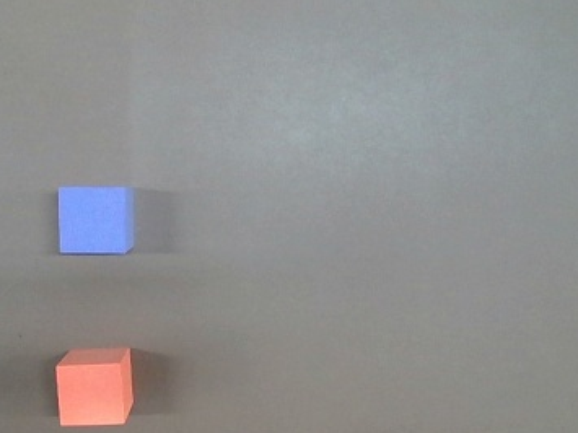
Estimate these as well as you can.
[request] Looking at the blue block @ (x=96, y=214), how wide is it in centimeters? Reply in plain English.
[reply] Close to 6.7 centimetres.
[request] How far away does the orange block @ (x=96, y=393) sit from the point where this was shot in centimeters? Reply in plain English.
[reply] Around 60.1 centimetres.
